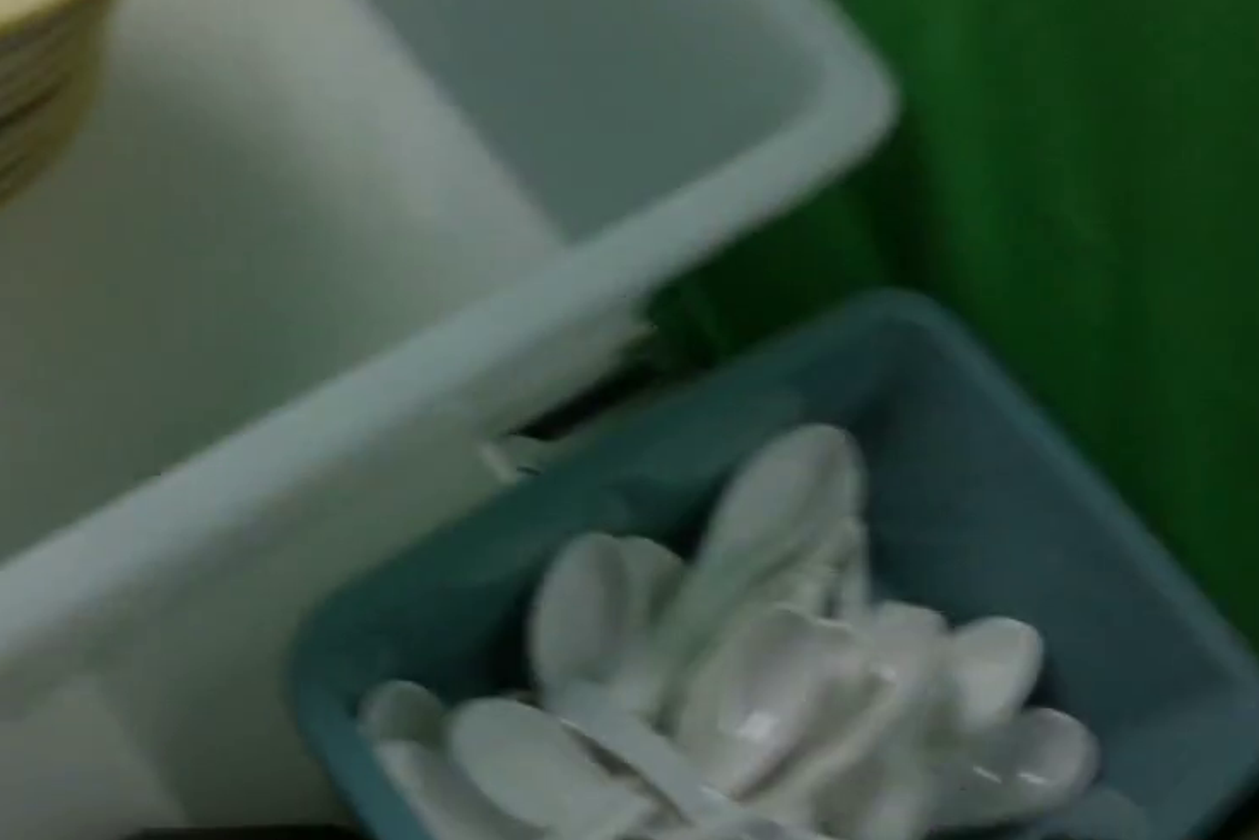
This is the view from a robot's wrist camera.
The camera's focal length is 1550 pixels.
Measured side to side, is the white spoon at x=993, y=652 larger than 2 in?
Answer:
nope
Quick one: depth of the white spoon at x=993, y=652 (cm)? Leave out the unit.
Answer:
53.8
